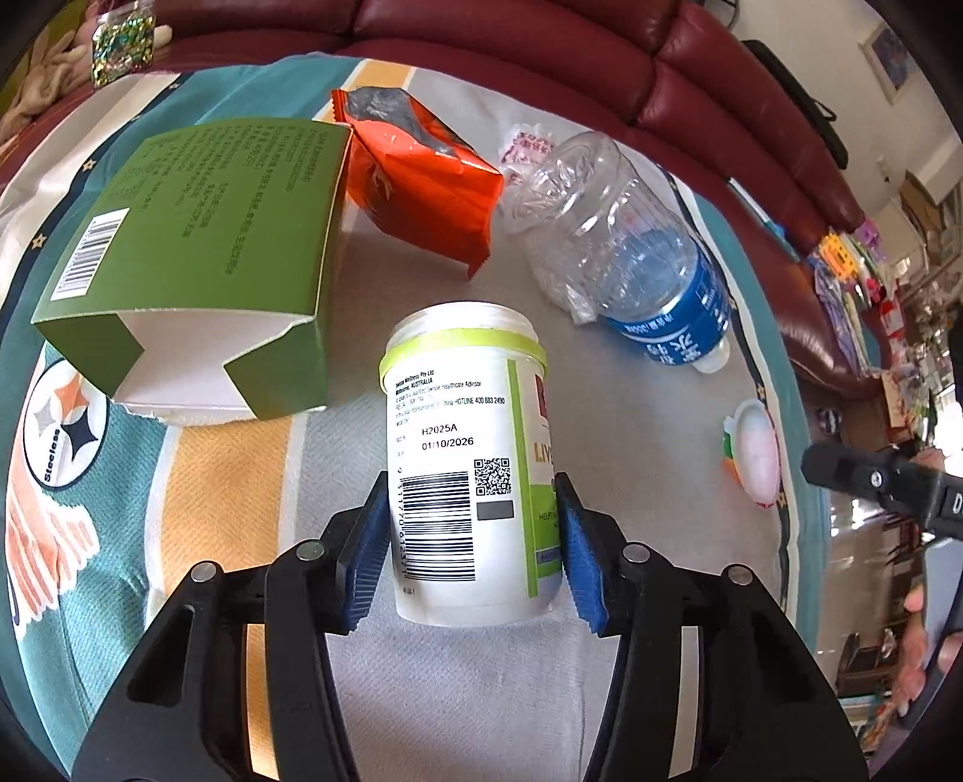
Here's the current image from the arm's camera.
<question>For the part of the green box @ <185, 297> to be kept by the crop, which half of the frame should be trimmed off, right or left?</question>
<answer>Right</answer>
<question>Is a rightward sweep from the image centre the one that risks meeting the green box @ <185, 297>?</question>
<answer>No</answer>
